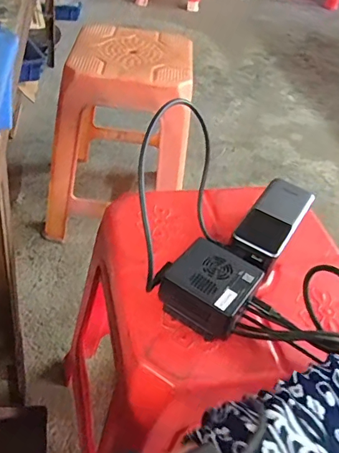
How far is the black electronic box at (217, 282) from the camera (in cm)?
45.4
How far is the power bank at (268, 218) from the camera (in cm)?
50.9
